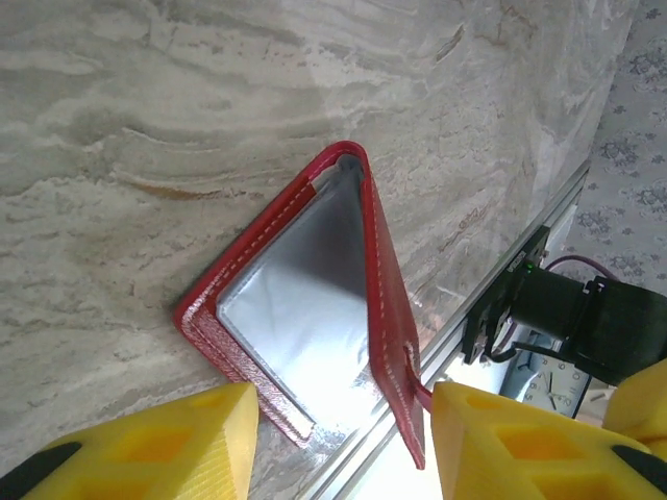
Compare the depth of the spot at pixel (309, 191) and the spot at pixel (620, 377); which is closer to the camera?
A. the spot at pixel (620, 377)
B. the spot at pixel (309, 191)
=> B.
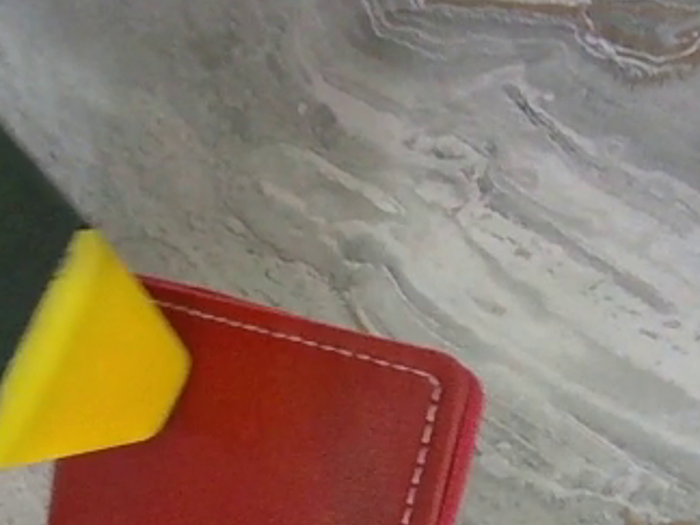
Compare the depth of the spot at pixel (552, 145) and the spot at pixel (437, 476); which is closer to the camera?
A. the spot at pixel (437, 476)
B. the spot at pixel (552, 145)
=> A.
